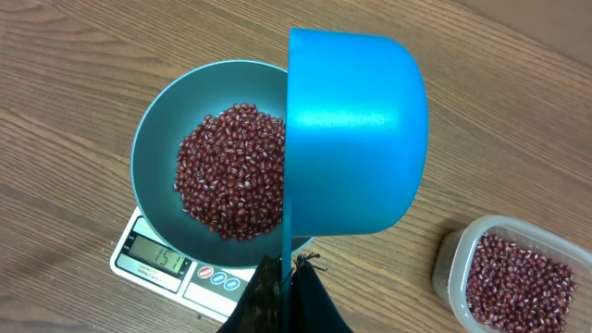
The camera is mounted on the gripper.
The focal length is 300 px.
Which one is less deep in the scene, the beans @ x=231, y=180 or the blue scoop @ x=356, y=139?
1. the blue scoop
2. the beans
1
How far does the camera sit from the tub @ x=513, y=277?
1. 32 centimetres
2. 8 centimetres
3. 16 centimetres
1
Need depth of the spot at x=552, y=92 from the camera.
1. 25 centimetres
2. 41 centimetres
3. 65 centimetres
4. 16 centimetres
2
Along the viewing direction, how far away is the spot at x=491, y=179?
1. 24 centimetres
2. 37 centimetres
2
Range to the spot at x=511, y=281?
1. 15 centimetres
2. 31 centimetres
3. 66 centimetres
2
Please report the distance between the lens and the spot at x=104, y=166.
1. 32 centimetres
2. 19 centimetres
1
Please determine how far apart the blue scoop @ x=356, y=139 and the beans @ x=231, y=180 are.
1. 5 centimetres
2. 20 centimetres
3. 12 centimetres
4. 8 centimetres
2
I'd like the distance from the camera to the spot at x=487, y=300.
1. 49 centimetres
2. 31 centimetres
3. 128 centimetres
4. 79 centimetres
2
